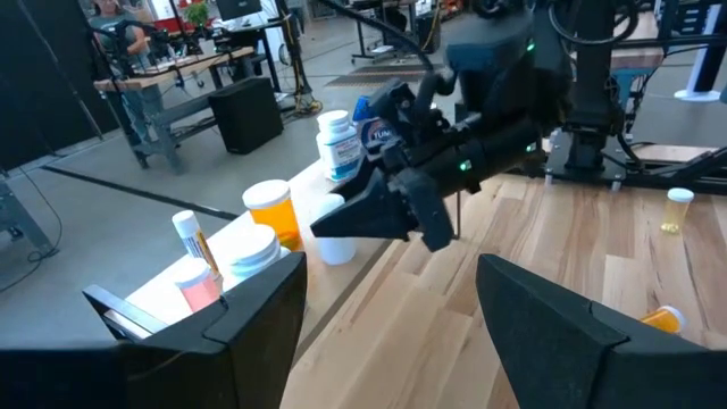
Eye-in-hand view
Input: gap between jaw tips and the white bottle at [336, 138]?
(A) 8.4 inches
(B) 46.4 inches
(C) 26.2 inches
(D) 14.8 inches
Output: D
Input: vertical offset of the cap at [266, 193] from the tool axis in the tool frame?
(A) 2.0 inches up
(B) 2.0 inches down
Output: B
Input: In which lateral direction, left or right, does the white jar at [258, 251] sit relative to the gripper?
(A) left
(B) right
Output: A
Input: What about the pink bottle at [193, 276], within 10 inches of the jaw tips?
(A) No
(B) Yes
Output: B
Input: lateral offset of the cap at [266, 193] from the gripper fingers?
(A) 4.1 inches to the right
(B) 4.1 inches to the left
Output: B
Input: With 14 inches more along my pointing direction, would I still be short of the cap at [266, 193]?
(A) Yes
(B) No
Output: B
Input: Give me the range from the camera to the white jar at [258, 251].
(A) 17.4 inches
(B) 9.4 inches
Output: B
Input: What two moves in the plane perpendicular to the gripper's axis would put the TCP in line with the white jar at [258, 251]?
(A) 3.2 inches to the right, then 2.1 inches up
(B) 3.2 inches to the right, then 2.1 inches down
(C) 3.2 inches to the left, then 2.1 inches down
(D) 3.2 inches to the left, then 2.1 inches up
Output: C
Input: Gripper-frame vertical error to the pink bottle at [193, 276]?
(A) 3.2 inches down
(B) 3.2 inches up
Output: A
